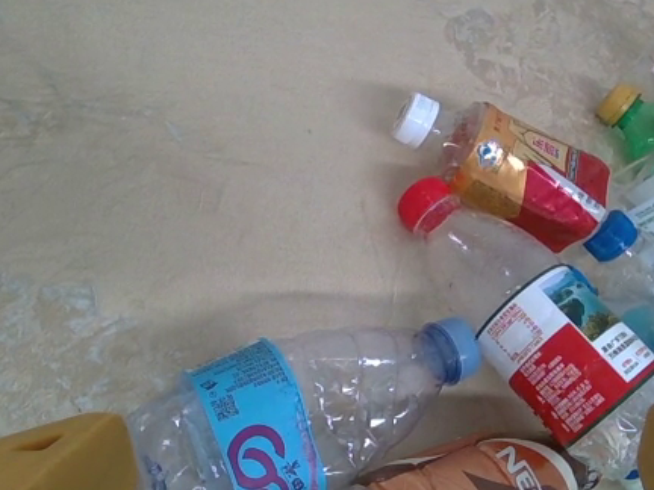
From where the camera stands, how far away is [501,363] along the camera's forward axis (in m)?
0.283

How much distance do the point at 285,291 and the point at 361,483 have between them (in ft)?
0.340

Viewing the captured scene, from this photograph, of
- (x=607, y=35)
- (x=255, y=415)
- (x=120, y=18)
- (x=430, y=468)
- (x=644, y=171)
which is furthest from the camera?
(x=607, y=35)

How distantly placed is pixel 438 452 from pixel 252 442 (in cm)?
8.7

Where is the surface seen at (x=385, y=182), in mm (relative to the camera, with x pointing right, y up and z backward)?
(36, 38, -355)

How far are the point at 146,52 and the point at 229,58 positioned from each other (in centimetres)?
4.6

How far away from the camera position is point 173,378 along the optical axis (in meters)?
0.276

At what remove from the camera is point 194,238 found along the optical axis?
303mm

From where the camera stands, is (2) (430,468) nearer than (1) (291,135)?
Yes

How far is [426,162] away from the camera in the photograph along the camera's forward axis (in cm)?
37.1

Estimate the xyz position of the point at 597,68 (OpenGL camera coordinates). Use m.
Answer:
(0.227, 0.148, -0.470)

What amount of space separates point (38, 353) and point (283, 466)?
0.117 m

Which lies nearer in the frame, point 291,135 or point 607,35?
point 291,135

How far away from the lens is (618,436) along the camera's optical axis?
0.249m

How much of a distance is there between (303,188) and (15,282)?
147 millimetres

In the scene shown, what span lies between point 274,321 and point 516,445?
130mm

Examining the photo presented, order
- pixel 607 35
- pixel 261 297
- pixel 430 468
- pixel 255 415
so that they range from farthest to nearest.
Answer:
pixel 607 35 > pixel 261 297 > pixel 430 468 > pixel 255 415

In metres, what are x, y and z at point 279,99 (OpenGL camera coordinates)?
(-0.028, 0.087, -0.350)

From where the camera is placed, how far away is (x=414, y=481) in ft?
0.800

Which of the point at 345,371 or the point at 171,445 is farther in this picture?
the point at 345,371

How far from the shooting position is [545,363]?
0.264 metres

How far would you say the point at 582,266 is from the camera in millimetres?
369

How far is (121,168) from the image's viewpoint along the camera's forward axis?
11.92 inches
